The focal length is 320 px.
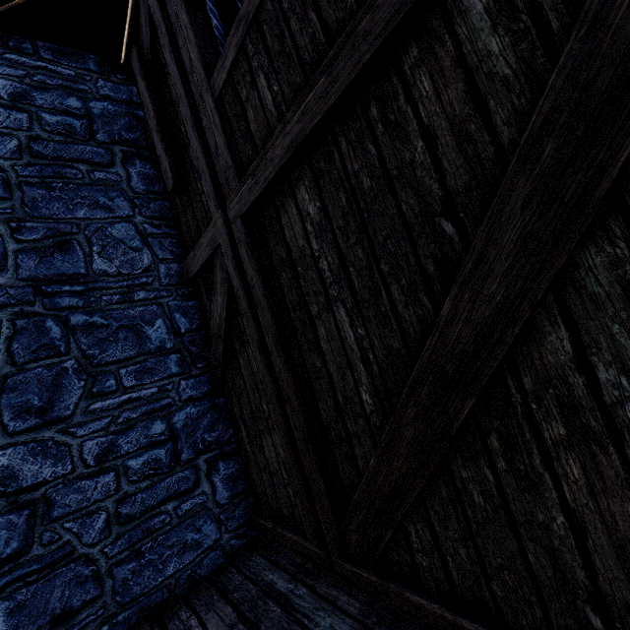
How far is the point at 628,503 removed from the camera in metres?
1.07

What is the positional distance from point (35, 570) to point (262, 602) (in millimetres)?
1763

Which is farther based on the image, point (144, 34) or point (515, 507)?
point (144, 34)

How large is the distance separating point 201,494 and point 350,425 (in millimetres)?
2140

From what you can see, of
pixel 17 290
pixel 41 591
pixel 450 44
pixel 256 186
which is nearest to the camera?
pixel 450 44

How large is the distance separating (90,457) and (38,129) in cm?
332

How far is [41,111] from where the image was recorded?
331 centimetres

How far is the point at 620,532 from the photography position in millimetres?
1098

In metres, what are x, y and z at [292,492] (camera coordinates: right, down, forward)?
(-0.20, 1.58, 2.80)

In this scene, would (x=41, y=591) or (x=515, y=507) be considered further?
(x=41, y=591)

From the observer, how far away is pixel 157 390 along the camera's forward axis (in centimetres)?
325

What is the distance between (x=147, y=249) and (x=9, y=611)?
319 cm

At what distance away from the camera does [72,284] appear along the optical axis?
3061 mm

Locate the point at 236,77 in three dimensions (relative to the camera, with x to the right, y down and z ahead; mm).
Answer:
(-563, -1710, 2266)

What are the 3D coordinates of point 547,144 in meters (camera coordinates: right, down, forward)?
(0.75, -0.55, 1.01)

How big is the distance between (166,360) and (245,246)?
1.71 meters

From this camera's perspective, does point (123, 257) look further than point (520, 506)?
Yes

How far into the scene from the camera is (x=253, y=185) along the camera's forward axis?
2.26 meters

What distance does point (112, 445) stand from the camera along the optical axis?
2912 millimetres

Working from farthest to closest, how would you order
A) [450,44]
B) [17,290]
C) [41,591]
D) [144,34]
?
[144,34] > [17,290] > [41,591] > [450,44]

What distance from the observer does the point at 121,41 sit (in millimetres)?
3789

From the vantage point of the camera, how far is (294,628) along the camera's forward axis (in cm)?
216

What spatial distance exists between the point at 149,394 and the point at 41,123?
303 centimetres
